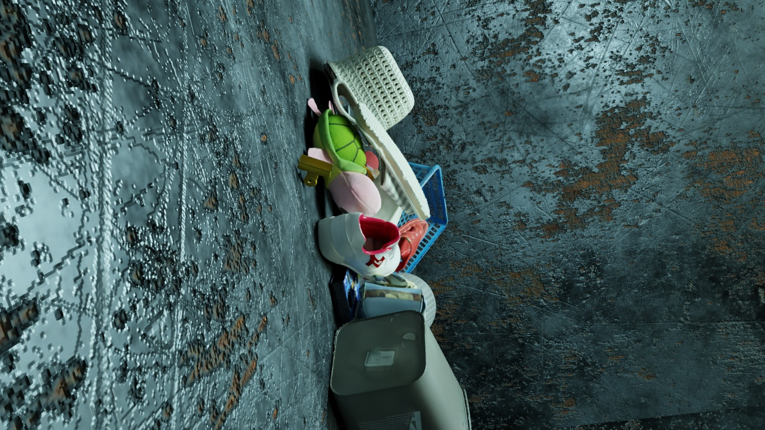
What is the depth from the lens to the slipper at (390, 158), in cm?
103.2
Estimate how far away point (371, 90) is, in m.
1.06
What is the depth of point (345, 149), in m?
0.93
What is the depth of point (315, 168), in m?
0.82
